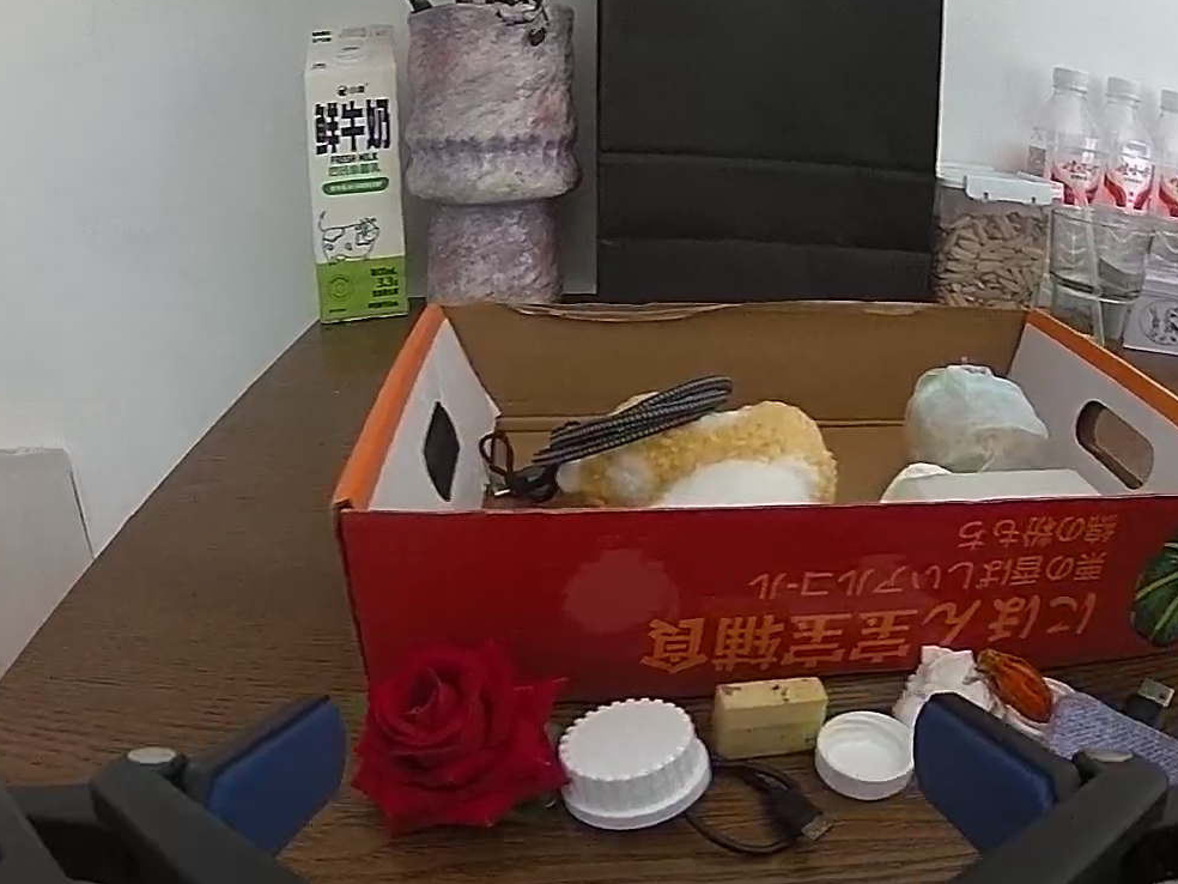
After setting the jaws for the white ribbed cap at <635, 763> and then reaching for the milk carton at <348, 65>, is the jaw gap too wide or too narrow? Too narrow
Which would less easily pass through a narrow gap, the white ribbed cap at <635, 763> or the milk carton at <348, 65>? The milk carton
